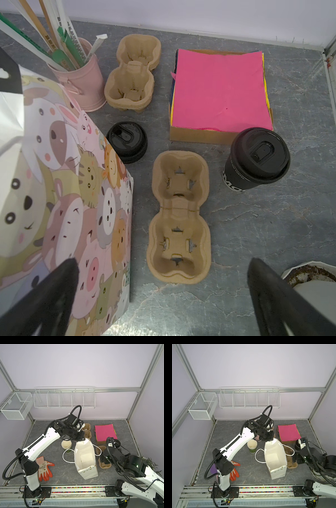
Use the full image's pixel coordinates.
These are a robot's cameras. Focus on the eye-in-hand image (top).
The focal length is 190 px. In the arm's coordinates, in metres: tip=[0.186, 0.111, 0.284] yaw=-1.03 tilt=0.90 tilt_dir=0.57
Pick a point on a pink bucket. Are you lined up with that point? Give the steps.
Pink bucket: at (81, 84)
Where the gripper would land if it went straight down: (165, 262)
Gap right in the picture: about -0.174 m
Gap up in the picture: about 0.309 m
Picture right, in the arm's axes = (cos(yaw), sin(yaw)) = (cos(-1.03), sin(-1.03)) = (0.515, -0.857)
Picture up, in the arm's axes = (-sin(yaw), cos(yaw)) = (0.857, 0.515)
Move = gap right * picture right + gap up * picture up = -0.174 * (0.515, -0.857) + 0.309 * (0.857, 0.515) = (0.175, 0.308) m
Goal = tip + move = (0.186, 0.111) + (0.175, 0.308) = (0.361, 0.419) m
Length of the move = sqrt(0.175^2 + 0.308^2) = 0.354 m
Lined up (within 0.02 m)? 0.354 >= 0.02, so no
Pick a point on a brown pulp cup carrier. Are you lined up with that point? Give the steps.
Brown pulp cup carrier: at (178, 214)
Where the gripper would land if it went straight down: (165, 262)
Gap right in the picture: about 0.024 m
Gap up in the picture: about 0.072 m
Picture right, in the arm's axes = (cos(yaw), sin(yaw)) = (cos(-1.03), sin(-1.03)) = (0.515, -0.857)
Picture up, in the arm's axes = (-sin(yaw), cos(yaw)) = (0.857, 0.515)
Move = gap right * picture right + gap up * picture up = 0.024 * (0.515, -0.857) + 0.072 * (0.857, 0.515) = (0.074, 0.017) m
Goal = tip + move = (0.186, 0.111) + (0.074, 0.017) = (0.260, 0.128) m
Length of the move = sqrt(0.074^2 + 0.017^2) = 0.076 m
Lined up (within 0.02 m)? 0.076 >= 0.02, so no
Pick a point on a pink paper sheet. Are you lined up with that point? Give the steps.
Pink paper sheet: at (218, 90)
Where the gripper would land if it went straight down: (165, 262)
Gap right in the picture: about 0.120 m
Gap up in the picture: about 0.328 m
Picture right, in the arm's axes = (cos(yaw), sin(yaw)) = (cos(-1.03), sin(-1.03)) = (0.515, -0.857)
Picture up, in the arm's axes = (-sin(yaw), cos(yaw)) = (0.857, 0.515)
Move = gap right * picture right + gap up * picture up = 0.120 * (0.515, -0.857) + 0.328 * (0.857, 0.515) = (0.343, 0.066) m
Goal = tip + move = (0.186, 0.111) + (0.343, 0.066) = (0.529, 0.177) m
Length of the move = sqrt(0.343^2 + 0.066^2) = 0.349 m
Lined up (within 0.02 m)? 0.349 >= 0.02, so no
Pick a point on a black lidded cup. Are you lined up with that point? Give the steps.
Black lidded cup: at (255, 158)
Where the gripper would land if it went straight down: (165, 262)
Gap right in the picture: about 0.139 m
Gap up in the picture: about 0.137 m
Picture right, in the arm's axes = (cos(yaw), sin(yaw)) = (cos(-1.03), sin(-1.03)) = (0.515, -0.857)
Picture up, in the arm's axes = (-sin(yaw), cos(yaw)) = (0.857, 0.515)
Move = gap right * picture right + gap up * picture up = 0.139 * (0.515, -0.857) + 0.137 * (0.857, 0.515) = (0.189, -0.049) m
Goal = tip + move = (0.186, 0.111) + (0.189, -0.049) = (0.375, 0.062) m
Length of the move = sqrt(0.189^2 + (-0.049)^2) = 0.195 m
Lined up (within 0.02 m)? 0.195 >= 0.02, so no
